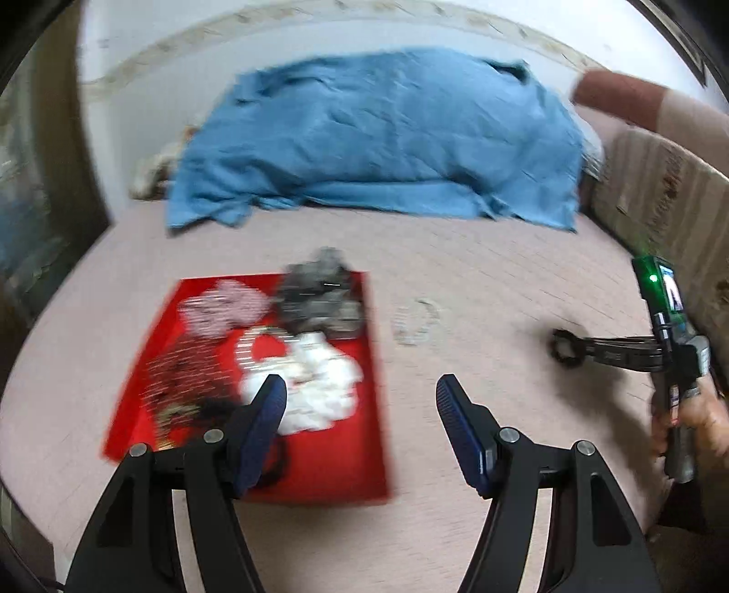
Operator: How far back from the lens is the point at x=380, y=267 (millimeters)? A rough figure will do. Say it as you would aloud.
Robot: three hundred eighty-two millimetres
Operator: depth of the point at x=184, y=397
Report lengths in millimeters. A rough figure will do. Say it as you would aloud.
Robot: one hundred ninety-two millimetres
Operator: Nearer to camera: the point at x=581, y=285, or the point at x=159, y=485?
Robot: the point at x=159, y=485
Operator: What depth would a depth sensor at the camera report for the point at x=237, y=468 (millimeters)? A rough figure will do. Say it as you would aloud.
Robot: sixty-one millimetres
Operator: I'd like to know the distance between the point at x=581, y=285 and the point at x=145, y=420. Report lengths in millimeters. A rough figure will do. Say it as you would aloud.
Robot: six hundred thirteen millimetres
